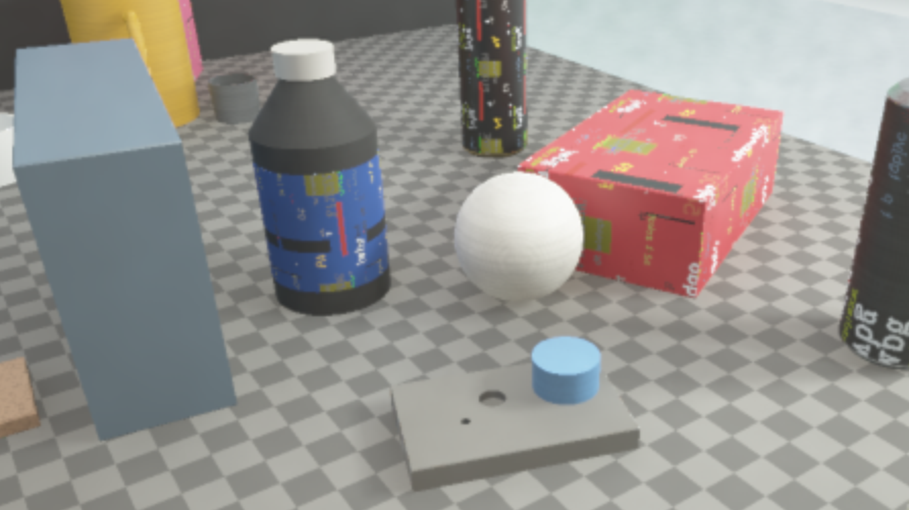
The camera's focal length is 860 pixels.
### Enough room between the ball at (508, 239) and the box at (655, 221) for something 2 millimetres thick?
yep

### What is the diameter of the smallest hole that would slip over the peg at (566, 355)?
31 millimetres

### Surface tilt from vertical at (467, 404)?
89 deg

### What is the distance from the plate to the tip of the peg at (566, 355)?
16 millimetres

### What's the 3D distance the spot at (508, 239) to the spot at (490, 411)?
101 millimetres

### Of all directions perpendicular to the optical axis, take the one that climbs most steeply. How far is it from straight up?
27 deg

